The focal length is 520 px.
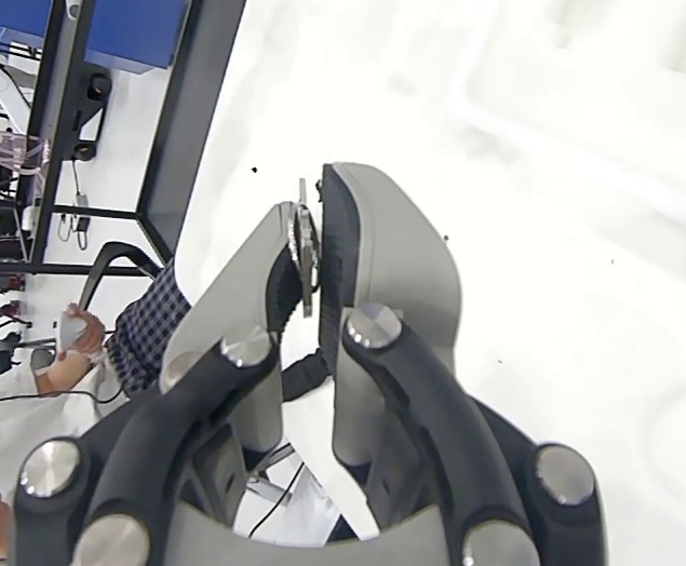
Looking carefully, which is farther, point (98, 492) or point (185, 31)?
point (185, 31)

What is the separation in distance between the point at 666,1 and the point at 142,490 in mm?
359

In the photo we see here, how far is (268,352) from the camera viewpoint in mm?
89

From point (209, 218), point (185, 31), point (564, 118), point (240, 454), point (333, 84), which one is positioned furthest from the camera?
point (185, 31)

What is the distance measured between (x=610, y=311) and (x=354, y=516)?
0.32m

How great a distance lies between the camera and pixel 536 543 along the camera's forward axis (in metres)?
0.07

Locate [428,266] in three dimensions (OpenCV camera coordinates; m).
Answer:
(0.015, -0.003, 0.099)

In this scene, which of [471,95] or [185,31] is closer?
[471,95]

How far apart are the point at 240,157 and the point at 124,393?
0.51 m

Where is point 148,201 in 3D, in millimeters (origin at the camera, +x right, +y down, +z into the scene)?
(-554, -222, 1422)

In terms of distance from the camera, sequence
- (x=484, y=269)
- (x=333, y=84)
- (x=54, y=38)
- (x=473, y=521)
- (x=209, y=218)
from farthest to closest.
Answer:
(x=54, y=38)
(x=209, y=218)
(x=333, y=84)
(x=484, y=269)
(x=473, y=521)

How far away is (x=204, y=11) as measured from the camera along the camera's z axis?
121.2 cm

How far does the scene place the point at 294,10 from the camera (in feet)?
2.00

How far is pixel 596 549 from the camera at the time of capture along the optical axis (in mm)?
69

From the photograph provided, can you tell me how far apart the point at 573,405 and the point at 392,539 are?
0.34m

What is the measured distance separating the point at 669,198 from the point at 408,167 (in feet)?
0.77

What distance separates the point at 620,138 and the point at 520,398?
19.7cm

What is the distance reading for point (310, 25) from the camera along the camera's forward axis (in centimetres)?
58.6

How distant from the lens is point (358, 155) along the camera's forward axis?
0.53 meters

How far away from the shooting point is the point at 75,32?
35.67 inches

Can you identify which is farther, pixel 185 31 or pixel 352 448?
pixel 185 31

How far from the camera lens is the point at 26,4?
5.552ft

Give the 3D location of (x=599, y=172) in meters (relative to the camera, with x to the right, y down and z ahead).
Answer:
(0.156, -0.066, 0.314)
